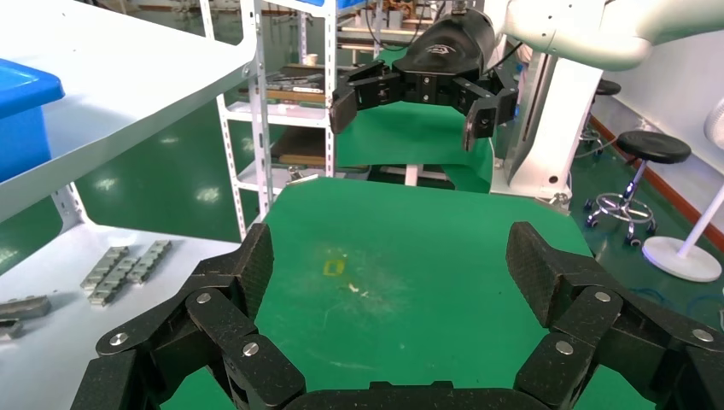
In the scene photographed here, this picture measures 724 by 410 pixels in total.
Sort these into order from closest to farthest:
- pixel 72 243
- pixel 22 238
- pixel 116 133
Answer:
pixel 116 133, pixel 72 243, pixel 22 238

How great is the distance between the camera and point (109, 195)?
2116mm

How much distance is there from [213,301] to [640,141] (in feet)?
7.812

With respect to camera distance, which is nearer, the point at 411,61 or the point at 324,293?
the point at 411,61

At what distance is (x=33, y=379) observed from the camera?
1.629ft

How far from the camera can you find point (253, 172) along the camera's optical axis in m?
1.587

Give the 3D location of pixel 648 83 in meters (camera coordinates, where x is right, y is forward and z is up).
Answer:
(2.090, 2.693, 0.926)

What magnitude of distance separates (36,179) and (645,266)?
238.6cm

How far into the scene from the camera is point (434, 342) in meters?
0.467

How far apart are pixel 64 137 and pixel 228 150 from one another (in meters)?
1.221

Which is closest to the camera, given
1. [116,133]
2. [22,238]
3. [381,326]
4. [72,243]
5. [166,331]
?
[166,331]

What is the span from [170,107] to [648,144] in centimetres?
226.8

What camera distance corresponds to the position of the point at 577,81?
1.621 meters

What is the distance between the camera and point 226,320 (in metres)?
0.097

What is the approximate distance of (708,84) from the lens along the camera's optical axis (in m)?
2.213

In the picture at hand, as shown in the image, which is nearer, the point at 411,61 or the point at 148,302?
the point at 411,61

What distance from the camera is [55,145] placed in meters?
0.307

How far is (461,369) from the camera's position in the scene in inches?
17.23

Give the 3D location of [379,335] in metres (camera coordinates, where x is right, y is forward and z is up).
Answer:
(0.021, 0.472, -0.160)

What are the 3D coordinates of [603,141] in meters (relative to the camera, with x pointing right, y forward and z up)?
(2.031, 3.116, 0.578)

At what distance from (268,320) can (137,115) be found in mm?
281

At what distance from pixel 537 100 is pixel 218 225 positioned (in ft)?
5.517

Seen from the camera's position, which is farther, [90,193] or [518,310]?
[90,193]
